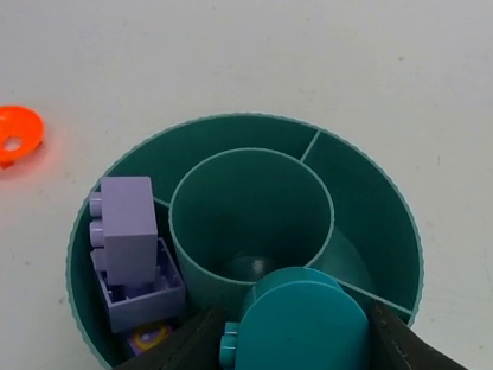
Comparing the rounded teal plastic lego brick at (301, 368) with the purple brick at (125, 227), the object farther away from the gripper's fingertips is the purple brick.
The rounded teal plastic lego brick at (301, 368) is the target; the vertical direction the round teal plastic compartment dish at (372, 250) needs to travel in the image is down.
The side of the image the purple brick at (125, 227) must move toward to reach the round teal plastic compartment dish at (372, 250) is the right.
Judged by distance to the camera, the rounded teal plastic lego brick at (301, 368) versus the round teal plastic compartment dish at (372, 250) is closer.
